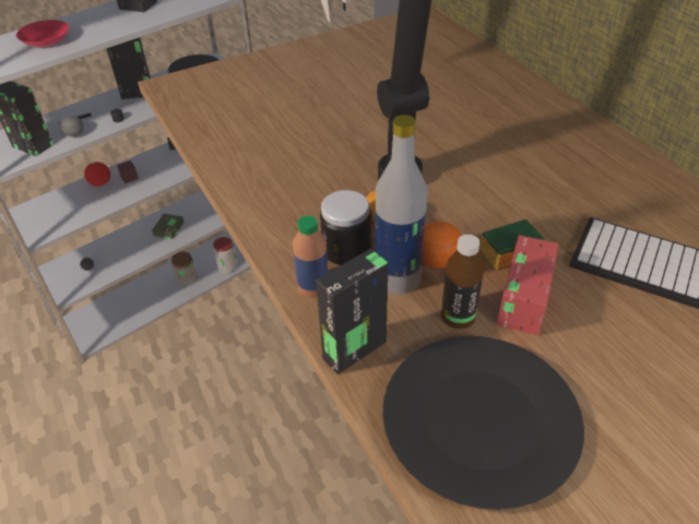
> How far off is the spot at pixel (172, 498) from whoever took this picture, in centimeters? Say it as you would aloud.
one hundred eighty-two centimetres
> Tell me the distance from the camera to the bottle at (309, 255). Measure in centimeters. Say it as you would aloud.
ninety-nine centimetres
> Please report the distance between the lens and the sponge at (506, 241). Measure in centimeters. Say it as you would aloud.
one hundred eight centimetres
> Order the spot at pixel (698, 112) and the spot at pixel (360, 358) by distance to the camera: which is closest?
the spot at pixel (360, 358)
> whats closer to the camera the plate at (483, 423) or the spot at pixel (95, 25)
the plate at (483, 423)
> What's the z-distance of the spot at pixel (452, 384) from the camera, in centimeters? Say it as you would aloud.
ninety-three centimetres
